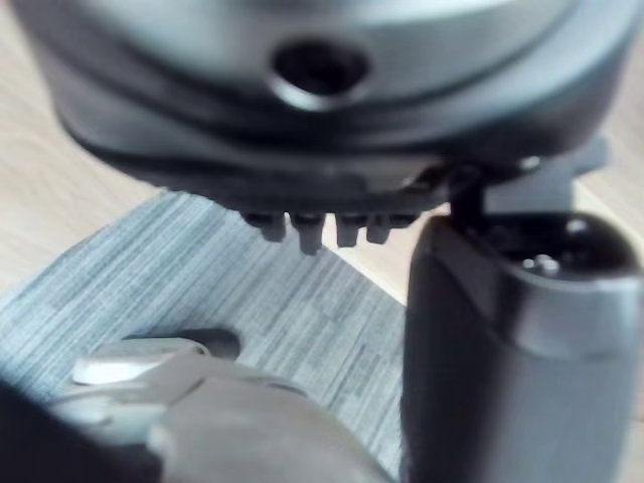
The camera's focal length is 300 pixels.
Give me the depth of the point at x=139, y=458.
2.5 in
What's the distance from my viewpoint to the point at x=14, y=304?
17.4 in
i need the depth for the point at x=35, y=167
11.9 in
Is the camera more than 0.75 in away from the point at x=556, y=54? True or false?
true
